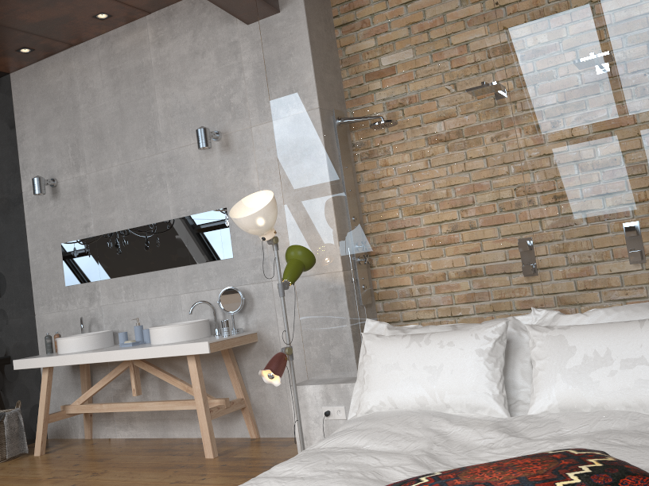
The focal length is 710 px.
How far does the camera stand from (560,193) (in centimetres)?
345

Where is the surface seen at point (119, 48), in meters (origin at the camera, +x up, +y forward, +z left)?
(1.61, 5.72, 1.69)

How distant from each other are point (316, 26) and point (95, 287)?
310cm

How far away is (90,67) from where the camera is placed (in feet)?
19.3

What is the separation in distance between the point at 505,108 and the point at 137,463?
3319mm

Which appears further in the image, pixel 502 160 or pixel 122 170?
pixel 122 170

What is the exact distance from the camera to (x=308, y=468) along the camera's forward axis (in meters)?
2.53

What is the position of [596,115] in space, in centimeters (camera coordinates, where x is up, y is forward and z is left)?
(60, 336, -128)

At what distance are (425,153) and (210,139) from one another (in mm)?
1909

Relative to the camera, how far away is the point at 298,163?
4.17 metres

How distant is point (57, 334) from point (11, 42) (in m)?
2.47

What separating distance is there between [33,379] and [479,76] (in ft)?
15.5

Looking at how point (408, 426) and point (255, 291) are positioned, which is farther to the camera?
point (255, 291)

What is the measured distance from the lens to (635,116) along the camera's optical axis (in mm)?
3283

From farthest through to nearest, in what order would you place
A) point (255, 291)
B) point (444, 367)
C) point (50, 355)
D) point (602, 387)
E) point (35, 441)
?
1. point (35, 441)
2. point (50, 355)
3. point (255, 291)
4. point (444, 367)
5. point (602, 387)

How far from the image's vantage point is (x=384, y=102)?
3.89 metres

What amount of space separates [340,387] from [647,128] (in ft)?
6.52

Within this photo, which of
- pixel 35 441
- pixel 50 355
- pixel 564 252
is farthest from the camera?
pixel 35 441

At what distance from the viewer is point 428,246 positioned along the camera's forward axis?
379 centimetres

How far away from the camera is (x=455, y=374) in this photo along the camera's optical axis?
309 centimetres

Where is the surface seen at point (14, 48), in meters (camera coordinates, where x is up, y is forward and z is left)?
(1.66, 5.83, 2.63)

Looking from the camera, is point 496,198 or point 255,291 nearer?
point 496,198

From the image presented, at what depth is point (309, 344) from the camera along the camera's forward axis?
13.6ft
